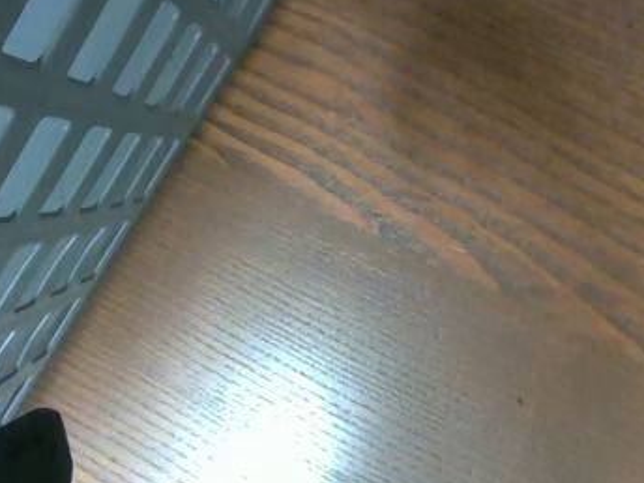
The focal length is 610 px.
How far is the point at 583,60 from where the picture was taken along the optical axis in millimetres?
258

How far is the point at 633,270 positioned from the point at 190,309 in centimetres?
20.0

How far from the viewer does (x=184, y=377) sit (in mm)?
288

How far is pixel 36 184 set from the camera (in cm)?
16.8

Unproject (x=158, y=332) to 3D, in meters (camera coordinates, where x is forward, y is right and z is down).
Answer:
(0.289, -0.076, 0.042)

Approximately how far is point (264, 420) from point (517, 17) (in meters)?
0.214

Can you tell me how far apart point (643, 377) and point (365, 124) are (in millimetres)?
166

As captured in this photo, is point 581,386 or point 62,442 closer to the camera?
point 62,442

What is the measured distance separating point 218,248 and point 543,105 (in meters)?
0.160

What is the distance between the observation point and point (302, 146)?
0.276 metres

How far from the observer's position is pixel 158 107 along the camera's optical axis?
0.716ft

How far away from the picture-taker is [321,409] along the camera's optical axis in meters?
0.280

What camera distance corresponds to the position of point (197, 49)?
218 mm

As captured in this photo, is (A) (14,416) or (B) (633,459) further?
(A) (14,416)

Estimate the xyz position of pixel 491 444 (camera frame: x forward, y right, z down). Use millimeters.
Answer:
(270, 76, 91)

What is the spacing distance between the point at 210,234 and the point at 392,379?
4.17 inches

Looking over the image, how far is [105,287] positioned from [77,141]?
0.130m

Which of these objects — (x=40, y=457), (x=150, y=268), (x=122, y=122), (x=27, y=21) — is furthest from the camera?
(x=150, y=268)

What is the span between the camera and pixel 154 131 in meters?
0.230

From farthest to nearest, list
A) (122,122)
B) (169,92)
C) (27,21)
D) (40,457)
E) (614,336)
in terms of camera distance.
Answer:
(614,336) > (169,92) > (122,122) > (27,21) > (40,457)

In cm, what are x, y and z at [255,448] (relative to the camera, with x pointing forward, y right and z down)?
(28.5, -3.0, 9.6)

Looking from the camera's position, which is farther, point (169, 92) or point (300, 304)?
point (300, 304)

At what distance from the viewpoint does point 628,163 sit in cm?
25.7
